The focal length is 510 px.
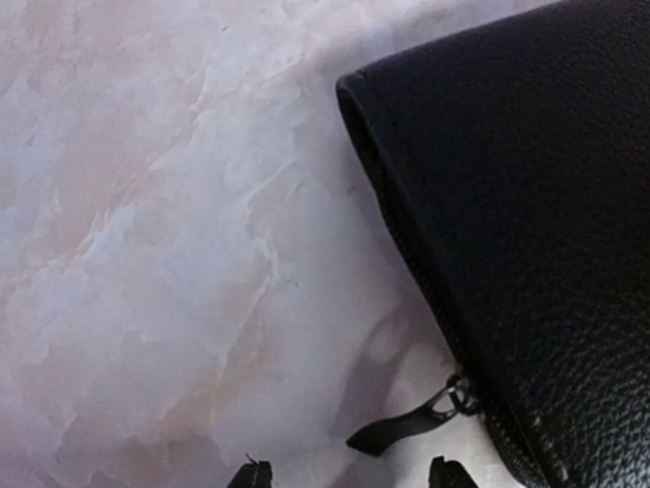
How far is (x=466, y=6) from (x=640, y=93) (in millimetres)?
53

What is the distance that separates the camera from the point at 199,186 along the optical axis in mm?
114

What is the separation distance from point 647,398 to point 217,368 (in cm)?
8.7

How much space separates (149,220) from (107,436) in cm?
5.1

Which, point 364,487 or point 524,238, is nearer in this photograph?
point 524,238

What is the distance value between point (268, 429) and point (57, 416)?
2.03 inches

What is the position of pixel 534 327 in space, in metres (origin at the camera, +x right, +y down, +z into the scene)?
(0.034, 0.014, 0.079)

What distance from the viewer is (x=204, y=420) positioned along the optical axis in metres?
0.107

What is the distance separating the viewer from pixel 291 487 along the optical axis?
0.106 meters

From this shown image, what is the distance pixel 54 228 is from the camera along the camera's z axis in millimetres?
111

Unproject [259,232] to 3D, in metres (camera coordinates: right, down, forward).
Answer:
(-0.014, -0.003, 0.113)

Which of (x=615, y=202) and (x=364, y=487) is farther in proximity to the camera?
(x=364, y=487)

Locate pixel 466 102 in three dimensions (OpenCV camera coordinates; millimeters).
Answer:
(26, -26, 90)

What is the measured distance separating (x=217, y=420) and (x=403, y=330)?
0.150 ft

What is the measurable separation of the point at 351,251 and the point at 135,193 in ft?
0.169

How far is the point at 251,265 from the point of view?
0.367 feet

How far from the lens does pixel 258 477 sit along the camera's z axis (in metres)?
0.087

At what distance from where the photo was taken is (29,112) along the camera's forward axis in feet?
0.376

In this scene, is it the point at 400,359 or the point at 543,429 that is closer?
the point at 543,429

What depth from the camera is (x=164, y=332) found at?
11.0 cm

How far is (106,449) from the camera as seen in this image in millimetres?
106
